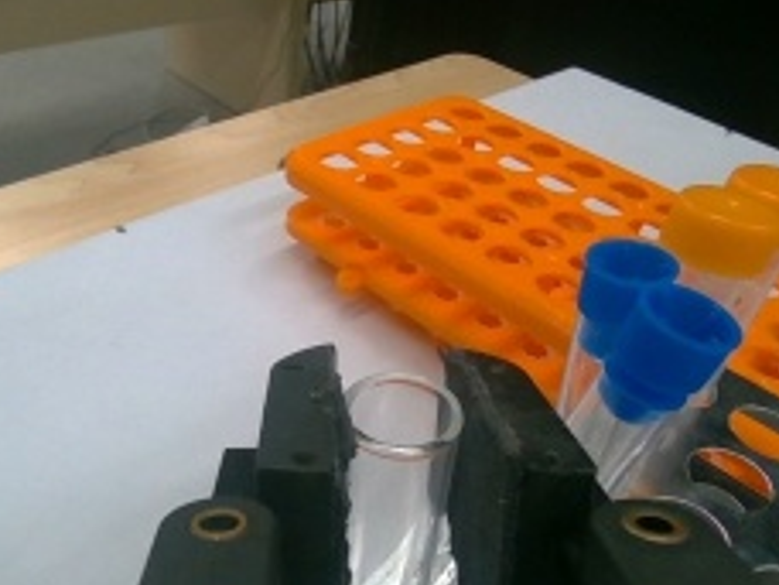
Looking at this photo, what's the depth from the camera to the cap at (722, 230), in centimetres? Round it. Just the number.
14
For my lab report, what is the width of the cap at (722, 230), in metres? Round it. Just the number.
0.02
